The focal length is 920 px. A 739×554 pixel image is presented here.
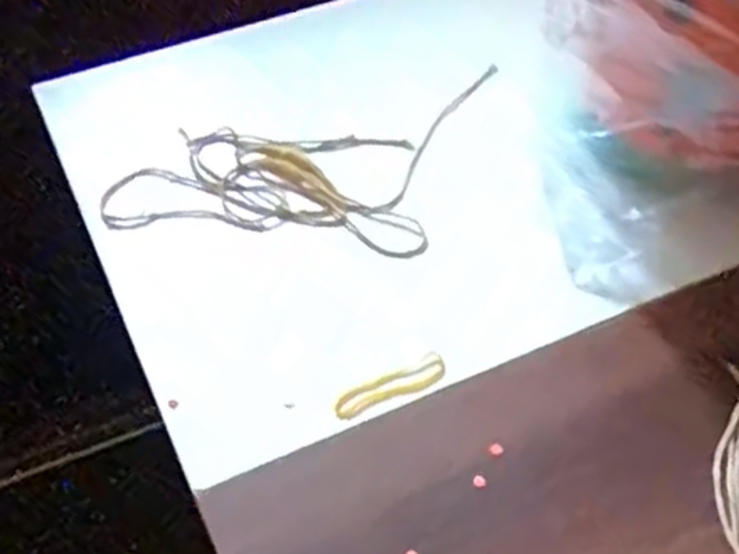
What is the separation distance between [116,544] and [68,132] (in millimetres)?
294

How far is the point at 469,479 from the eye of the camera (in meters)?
0.379

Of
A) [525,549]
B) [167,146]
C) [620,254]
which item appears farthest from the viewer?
[167,146]

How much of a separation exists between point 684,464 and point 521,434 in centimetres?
6.8

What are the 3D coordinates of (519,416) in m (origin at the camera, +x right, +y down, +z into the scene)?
(0.065, 0.060, 0.397)

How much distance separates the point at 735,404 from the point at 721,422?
0.011m

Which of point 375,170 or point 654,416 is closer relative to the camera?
point 654,416

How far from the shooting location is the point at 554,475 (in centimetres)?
37.9

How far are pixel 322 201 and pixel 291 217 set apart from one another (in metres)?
0.018

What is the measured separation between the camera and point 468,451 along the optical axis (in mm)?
386

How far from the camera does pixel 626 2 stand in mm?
385

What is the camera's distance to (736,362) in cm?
41.0

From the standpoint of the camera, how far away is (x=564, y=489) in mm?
376

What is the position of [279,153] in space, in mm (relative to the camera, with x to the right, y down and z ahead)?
(-50, -68, 505)

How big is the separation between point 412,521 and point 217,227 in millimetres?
185

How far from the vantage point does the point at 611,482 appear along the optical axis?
0.379m

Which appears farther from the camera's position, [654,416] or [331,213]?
[331,213]

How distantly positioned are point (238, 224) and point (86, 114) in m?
0.157

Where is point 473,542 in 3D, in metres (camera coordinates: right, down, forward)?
(0.041, 0.105, 0.364)

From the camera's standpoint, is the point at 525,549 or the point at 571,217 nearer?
the point at 525,549

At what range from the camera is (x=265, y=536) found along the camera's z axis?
1.182 feet

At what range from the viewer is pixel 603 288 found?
448mm

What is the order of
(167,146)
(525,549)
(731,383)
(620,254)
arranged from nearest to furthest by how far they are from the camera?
(525,549) → (731,383) → (620,254) → (167,146)
